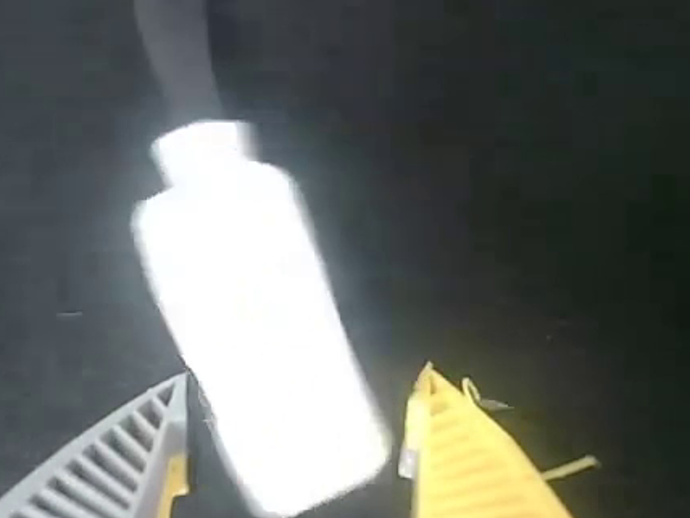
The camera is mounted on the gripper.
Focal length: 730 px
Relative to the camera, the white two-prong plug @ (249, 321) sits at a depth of 11.0 cm.
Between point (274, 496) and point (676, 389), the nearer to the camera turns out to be point (274, 496).
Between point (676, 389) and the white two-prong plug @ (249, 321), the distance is 8.2 cm.
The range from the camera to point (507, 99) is 12.3 cm.
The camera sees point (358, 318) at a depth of 13.0 cm.
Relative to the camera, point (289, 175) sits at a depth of 12.2 cm.
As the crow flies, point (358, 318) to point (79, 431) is 5.5 cm.
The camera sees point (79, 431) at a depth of 13.0 cm.
